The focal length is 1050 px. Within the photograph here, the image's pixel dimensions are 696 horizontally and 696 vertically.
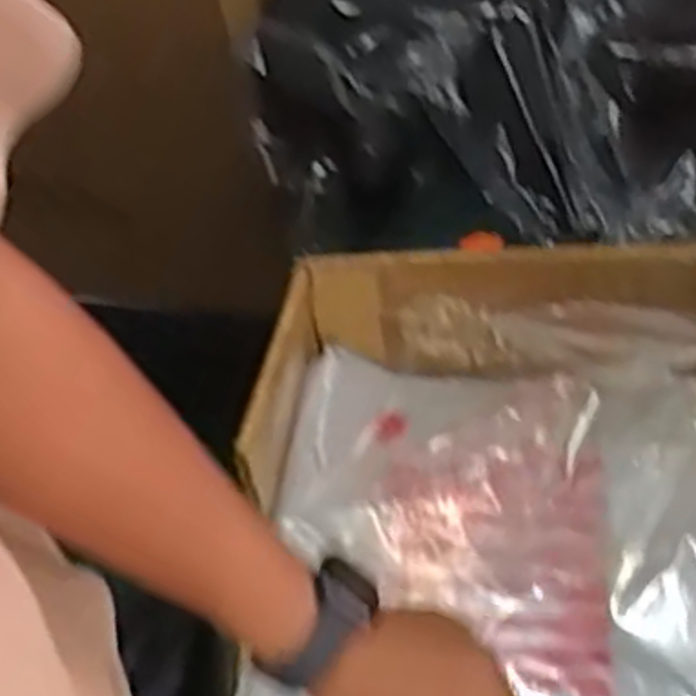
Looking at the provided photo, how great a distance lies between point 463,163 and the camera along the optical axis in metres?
0.889

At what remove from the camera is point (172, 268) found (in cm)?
108.8

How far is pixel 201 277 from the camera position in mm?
1079

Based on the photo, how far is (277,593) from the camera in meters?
0.511

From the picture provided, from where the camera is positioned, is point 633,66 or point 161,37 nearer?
point 633,66

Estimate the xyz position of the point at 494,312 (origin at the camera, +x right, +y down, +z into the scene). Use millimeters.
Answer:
(103, -25, 735)

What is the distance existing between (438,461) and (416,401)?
6.3cm

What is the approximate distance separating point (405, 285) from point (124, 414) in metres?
0.269

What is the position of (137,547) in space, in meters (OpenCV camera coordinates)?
(-0.098, 0.093, 0.493)

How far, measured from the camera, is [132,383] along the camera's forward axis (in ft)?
1.578

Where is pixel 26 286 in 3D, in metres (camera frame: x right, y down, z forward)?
(-0.135, -0.025, 0.456)

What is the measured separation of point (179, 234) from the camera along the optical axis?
1.080 meters

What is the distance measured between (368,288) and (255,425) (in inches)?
4.96

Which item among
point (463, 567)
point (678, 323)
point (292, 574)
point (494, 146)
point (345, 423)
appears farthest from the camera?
point (494, 146)

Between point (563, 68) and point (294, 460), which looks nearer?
point (294, 460)

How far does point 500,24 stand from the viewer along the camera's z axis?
911 mm

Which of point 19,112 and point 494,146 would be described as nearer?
point 19,112

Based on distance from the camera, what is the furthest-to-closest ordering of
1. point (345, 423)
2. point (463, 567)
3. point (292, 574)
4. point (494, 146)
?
point (494, 146), point (345, 423), point (463, 567), point (292, 574)

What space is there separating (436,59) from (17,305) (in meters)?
0.582

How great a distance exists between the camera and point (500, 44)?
0.911 metres

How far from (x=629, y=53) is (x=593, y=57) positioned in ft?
0.119

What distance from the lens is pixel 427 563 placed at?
0.725 metres

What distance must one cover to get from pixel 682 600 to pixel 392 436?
232mm
